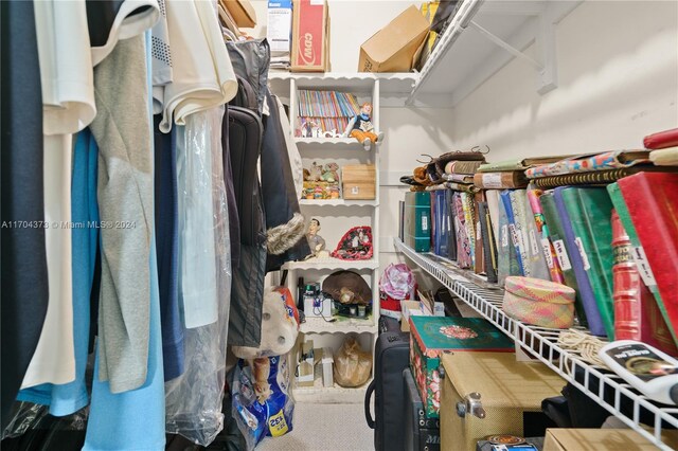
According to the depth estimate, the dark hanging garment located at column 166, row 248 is 797 mm from the camera.
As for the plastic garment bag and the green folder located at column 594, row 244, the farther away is the plastic garment bag.
